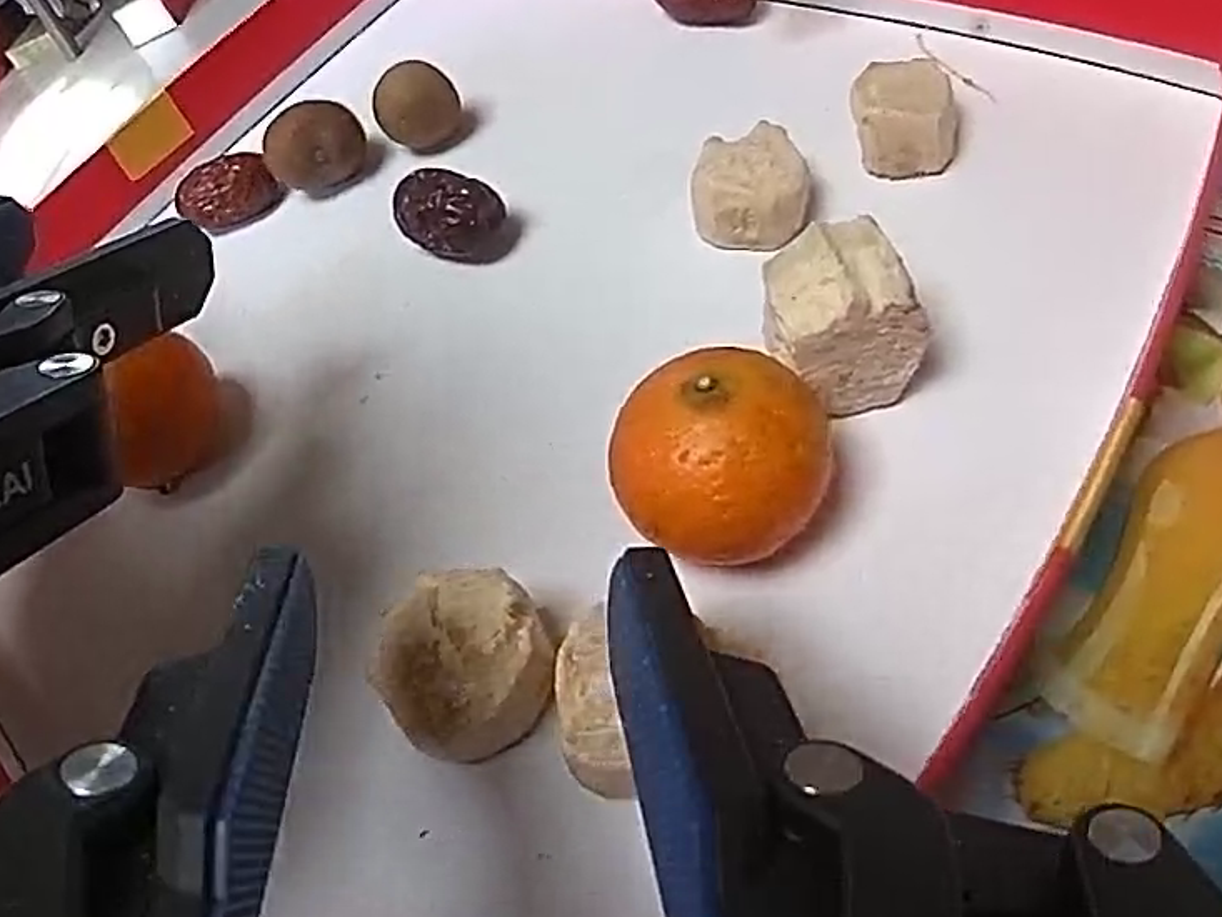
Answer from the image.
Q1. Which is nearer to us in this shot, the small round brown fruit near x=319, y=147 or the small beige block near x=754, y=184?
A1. the small beige block

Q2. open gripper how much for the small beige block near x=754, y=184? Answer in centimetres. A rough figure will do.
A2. 2 cm

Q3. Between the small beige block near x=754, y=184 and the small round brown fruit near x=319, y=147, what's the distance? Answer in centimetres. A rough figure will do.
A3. 11 cm

